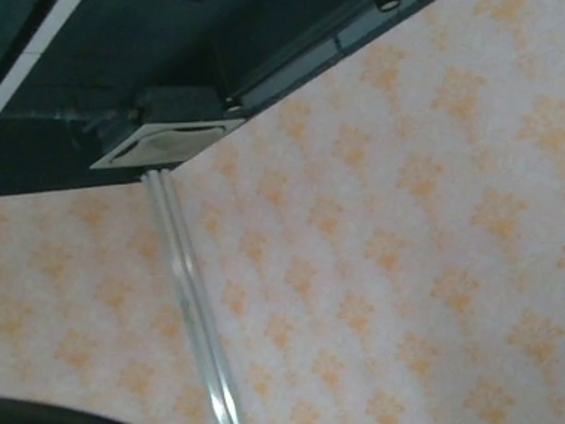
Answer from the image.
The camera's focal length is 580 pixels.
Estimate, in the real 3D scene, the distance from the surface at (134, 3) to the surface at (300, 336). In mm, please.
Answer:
3016 millimeters
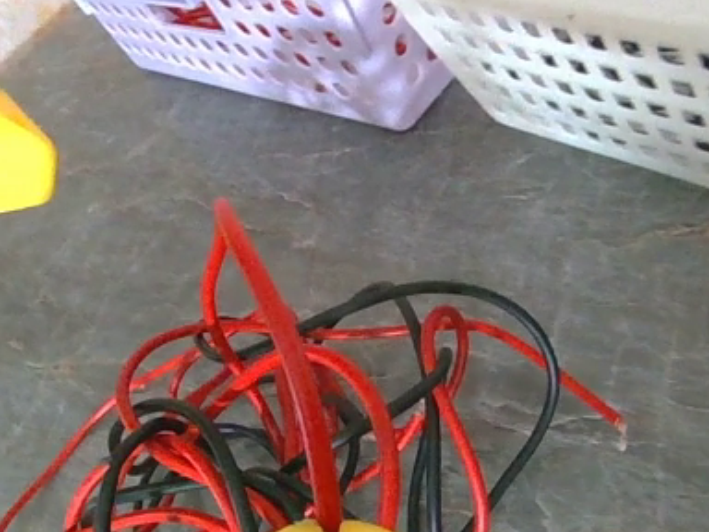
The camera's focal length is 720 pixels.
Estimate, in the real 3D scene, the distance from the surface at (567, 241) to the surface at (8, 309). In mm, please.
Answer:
276 millimeters
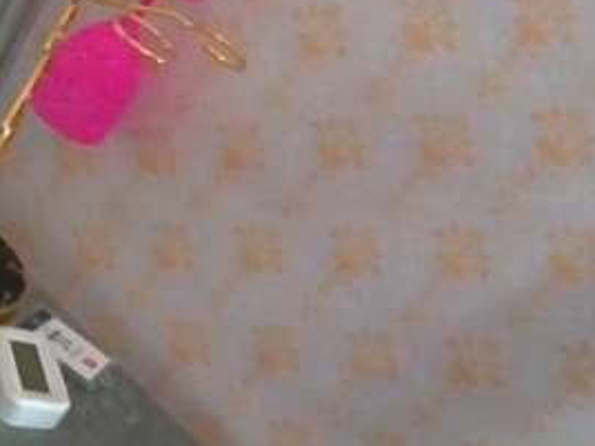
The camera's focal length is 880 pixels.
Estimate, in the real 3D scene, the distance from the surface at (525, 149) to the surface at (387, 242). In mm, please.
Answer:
139 millimeters
